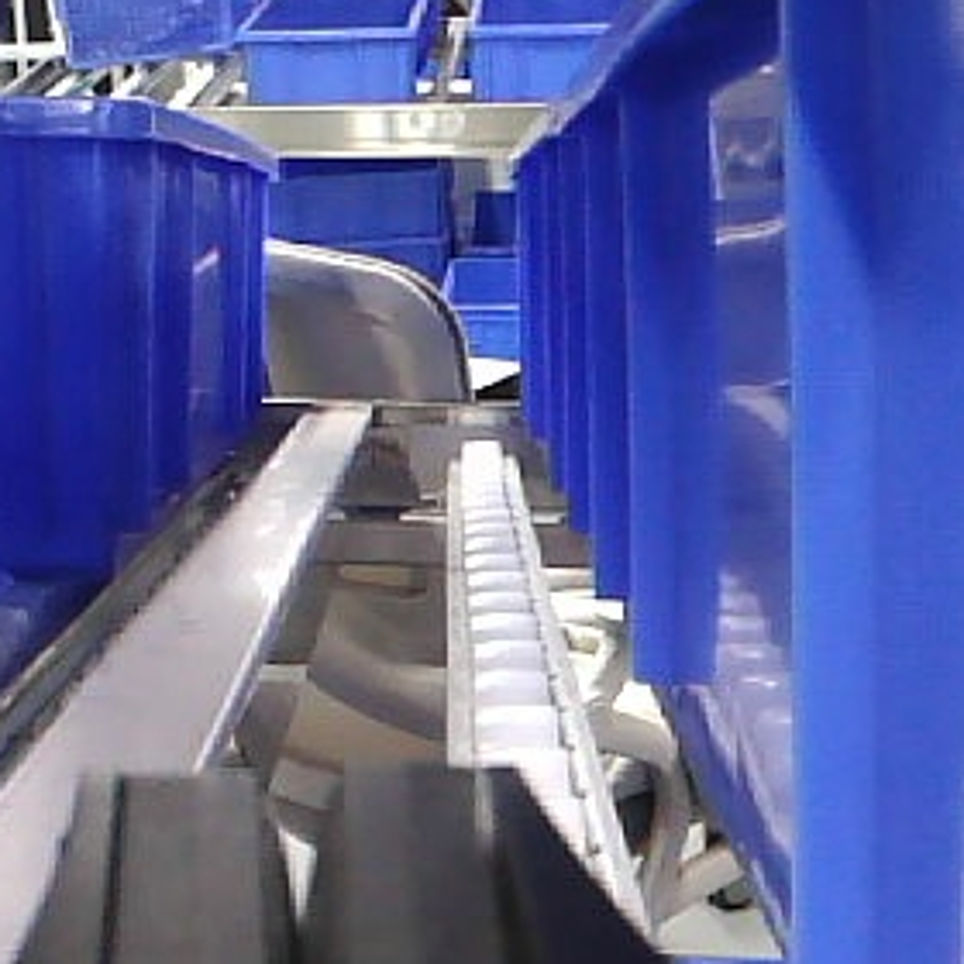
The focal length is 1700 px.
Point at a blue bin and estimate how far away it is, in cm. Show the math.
Position in the image: (125, 225)
Edge pixels: (104, 571), (135, 104)
Size in the image = √((135 - 104)² + (571 - 104)²) = 468 px
True size ≈ 17.6 cm
Distance = focal length · true size / size in the image = 1700 · 17.6 / 468 = 63.9 cm
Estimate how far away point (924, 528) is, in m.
0.200
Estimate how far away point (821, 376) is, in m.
0.208
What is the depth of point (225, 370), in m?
0.847
